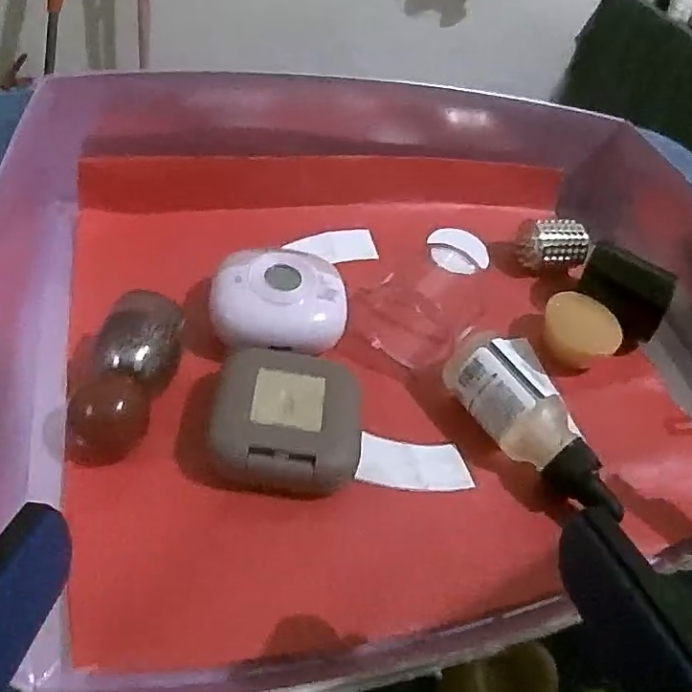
Prompt: In top-left-origin pixel coordinates, would checking whether the y of the dropper bottle @ (515, 396) exceeds the y of the black cylinder @ (630, 289) return true?
Response: yes

Prompt: If the image were flipped top-to-bottom, would the brown ball lie to the right or left of the orange puck?
Response: left

Prompt: If the brown ball's image x-coordinate (increasing rightward) were mistakenly reported using the orange puck's, would the value be too small or too large?
Response: too large

Prompt: If you were aiming the camera, would you swing it left or right to put the silver studded roller dead centre?
Response: right

Prompt: To shift a zoomed-in viewing window from the silver egg @ (144, 334) over to the silver studded roller, would the window move right or left?
Response: right

Prompt: If the two were slid sideways, each keeping its distance from the camera, until they overlapped in the picture, which of the brown ball or the silver studded roller would be partly hidden?
Response: the silver studded roller

